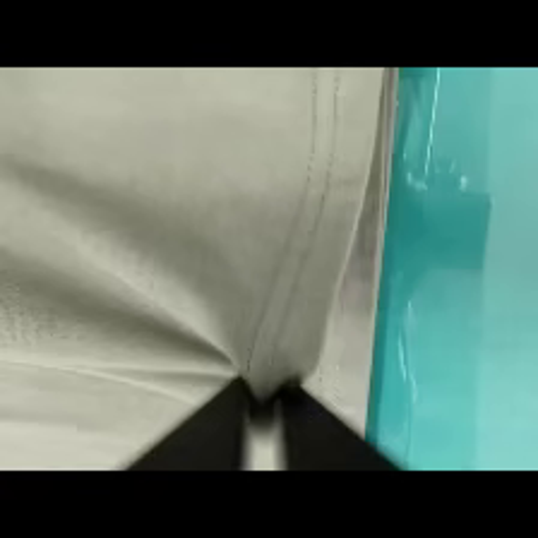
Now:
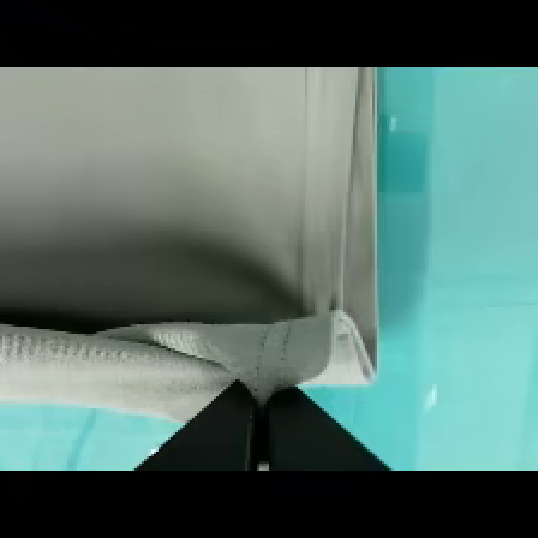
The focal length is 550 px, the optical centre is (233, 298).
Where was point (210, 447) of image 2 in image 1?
on the gripper
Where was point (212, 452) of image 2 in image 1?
on the gripper
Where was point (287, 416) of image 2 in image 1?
on the gripper
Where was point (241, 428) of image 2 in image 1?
on the gripper
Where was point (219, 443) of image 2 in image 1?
on the gripper
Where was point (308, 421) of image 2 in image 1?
on the gripper
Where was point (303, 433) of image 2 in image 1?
on the gripper
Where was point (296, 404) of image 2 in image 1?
on the gripper
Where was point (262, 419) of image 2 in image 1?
on the gripper
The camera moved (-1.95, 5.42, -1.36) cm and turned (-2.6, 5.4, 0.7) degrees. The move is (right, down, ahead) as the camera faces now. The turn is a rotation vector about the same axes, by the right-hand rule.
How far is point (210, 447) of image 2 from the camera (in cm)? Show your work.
Same point in image 1: it moves with the camera, so can't triangulate
Depth ≈ 11.3 cm
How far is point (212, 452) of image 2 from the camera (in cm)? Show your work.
Same point in image 1: it moves with the camera, so can't triangulate
Depth ≈ 11.2 cm
